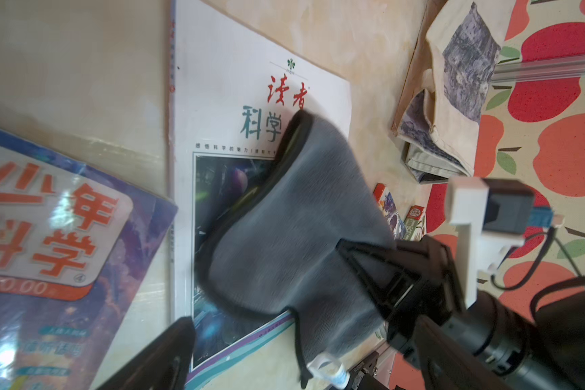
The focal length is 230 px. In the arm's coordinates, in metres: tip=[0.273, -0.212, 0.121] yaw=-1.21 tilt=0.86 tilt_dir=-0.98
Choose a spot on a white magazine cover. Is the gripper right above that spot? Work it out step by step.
White magazine cover: at (241, 85)
Spot straight below the gripper: (192, 241)
Offset right in the picture ≈ 0.050 m
Offset up in the picture ≈ 0.102 m
Picture right, in the arm's axes = (cos(yaw), sin(yaw)) = (cos(-1.21), sin(-1.21)) = (0.353, -0.936)
Picture up, in the arm's axes = (-sin(yaw), cos(yaw)) = (0.936, 0.353)
Move = offset right · picture right + offset up · picture up = 0.050 · (0.353, -0.936) + 0.102 · (0.936, 0.353) = (0.113, -0.011) m
Goal = tip + move = (0.273, -0.212) + (0.113, -0.011) = (0.386, -0.223) m
Length of the move = √(0.113² + (-0.011)²) = 0.114 m
Lined up (within 0.02 m)? 0.114 ≥ 0.02, so no
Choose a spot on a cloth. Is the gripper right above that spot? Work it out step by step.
Cloth: at (271, 265)
Spot straight below the gripper: (192, 241)
Offset right in the picture ≈ 0.053 m
Offset up in the picture ≈ -0.034 m
Picture right, in the arm's axes = (cos(yaw), sin(yaw)) = (cos(-1.21), sin(-1.21)) = (0.353, -0.936)
Picture up, in the arm's axes = (-sin(yaw), cos(yaw)) = (0.936, 0.353)
Move = offset right · picture right + offset up · picture up = 0.053 · (0.353, -0.936) + (-0.034) · (0.936, 0.353) = (-0.013, -0.062) m
Goal = tip + move = (0.273, -0.212) + (-0.013, -0.062) = (0.260, -0.274) m
Length of the move = √((-0.013)² + (-0.062)²) = 0.063 m
Lined up (within 0.02 m)? 0.063 ≥ 0.02, so no
